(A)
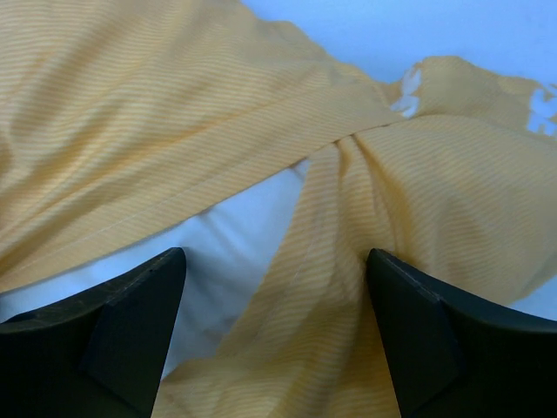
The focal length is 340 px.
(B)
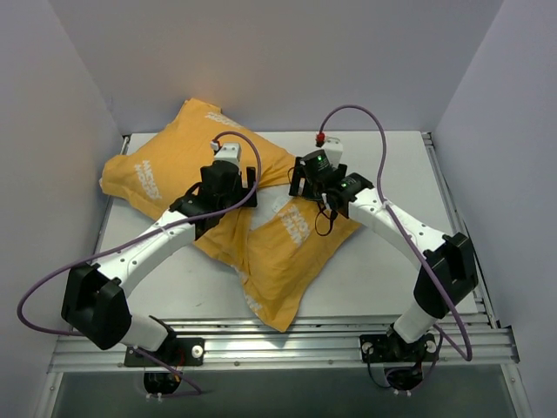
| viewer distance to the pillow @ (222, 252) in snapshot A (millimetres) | 146 |
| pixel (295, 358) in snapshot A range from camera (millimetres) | 143 |
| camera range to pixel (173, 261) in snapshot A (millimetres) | 135 |
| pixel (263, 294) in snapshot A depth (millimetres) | 141 |
